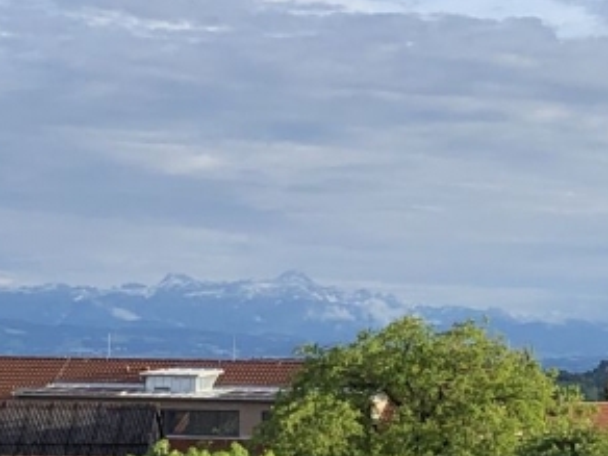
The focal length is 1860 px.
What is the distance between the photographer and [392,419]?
55692 mm

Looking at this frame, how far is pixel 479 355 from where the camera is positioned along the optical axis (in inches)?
2186

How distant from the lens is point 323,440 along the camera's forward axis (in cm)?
5261

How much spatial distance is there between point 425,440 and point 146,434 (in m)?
17.3

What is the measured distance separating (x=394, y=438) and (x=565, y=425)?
13409mm

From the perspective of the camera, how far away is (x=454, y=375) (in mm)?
54806

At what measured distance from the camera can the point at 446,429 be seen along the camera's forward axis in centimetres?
5364

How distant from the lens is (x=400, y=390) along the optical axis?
180 feet

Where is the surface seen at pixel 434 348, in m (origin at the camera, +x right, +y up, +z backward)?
(3.88, -3.60, -55.27)

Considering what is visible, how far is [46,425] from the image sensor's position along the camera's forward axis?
226 feet

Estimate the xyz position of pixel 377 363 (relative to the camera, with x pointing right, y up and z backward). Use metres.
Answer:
(2.20, -4.03, -55.26)

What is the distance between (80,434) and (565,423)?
30503 mm

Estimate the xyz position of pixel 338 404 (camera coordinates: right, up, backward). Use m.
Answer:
(0.99, -5.12, -53.71)

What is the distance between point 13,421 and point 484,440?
25007mm

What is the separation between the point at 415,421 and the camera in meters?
54.2

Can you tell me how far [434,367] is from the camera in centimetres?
5487
